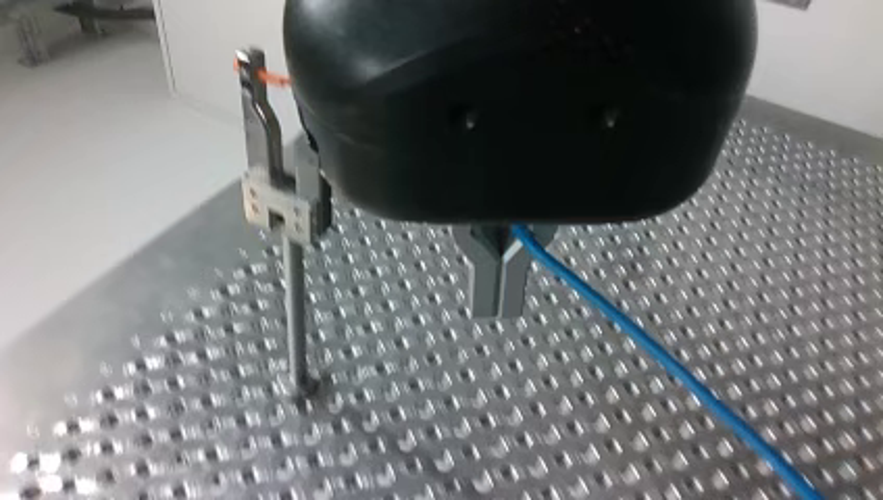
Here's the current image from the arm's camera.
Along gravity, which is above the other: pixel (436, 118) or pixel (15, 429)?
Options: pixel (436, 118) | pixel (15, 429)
pixel (436, 118)
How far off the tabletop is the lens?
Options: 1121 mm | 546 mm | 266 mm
266 mm
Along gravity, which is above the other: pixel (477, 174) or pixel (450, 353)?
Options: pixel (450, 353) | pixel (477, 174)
pixel (477, 174)
